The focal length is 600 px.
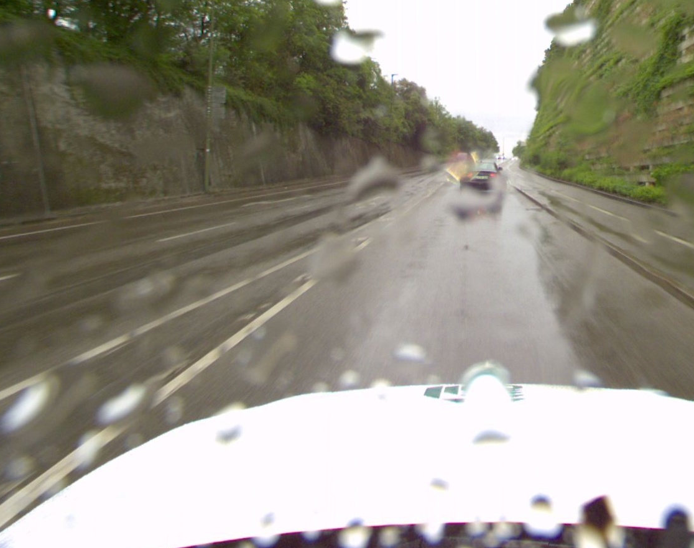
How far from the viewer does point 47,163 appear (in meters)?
15.9

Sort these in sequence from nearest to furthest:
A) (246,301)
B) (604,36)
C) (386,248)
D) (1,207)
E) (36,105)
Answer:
(246,301), (386,248), (1,207), (36,105), (604,36)

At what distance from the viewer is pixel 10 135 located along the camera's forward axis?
15032mm

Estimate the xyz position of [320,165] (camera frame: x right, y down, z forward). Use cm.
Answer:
(-133, -597, 3406)

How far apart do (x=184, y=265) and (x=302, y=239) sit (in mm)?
2822

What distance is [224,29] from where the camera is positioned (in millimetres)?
27189

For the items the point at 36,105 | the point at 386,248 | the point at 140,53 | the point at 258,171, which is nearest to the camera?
the point at 386,248

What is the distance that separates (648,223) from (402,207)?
7659mm

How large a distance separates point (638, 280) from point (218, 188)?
18403 millimetres

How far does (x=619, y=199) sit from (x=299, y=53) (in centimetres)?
2350

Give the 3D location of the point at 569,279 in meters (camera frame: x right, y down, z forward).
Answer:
(2.79, 0.11, 7.32)

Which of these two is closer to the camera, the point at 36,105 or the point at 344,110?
the point at 36,105

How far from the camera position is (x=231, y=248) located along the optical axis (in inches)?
427

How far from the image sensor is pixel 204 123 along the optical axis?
23044mm

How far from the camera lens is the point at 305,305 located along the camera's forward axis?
6795 millimetres

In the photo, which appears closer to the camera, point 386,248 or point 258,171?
point 386,248

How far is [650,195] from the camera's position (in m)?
16.5

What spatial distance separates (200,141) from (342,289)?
16.7m

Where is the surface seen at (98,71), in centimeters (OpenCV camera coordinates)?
(-688, -572, 1801)

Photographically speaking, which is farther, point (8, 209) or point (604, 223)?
point (8, 209)

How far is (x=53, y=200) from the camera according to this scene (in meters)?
16.1

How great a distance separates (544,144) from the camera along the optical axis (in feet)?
152

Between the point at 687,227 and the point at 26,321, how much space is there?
1093 cm
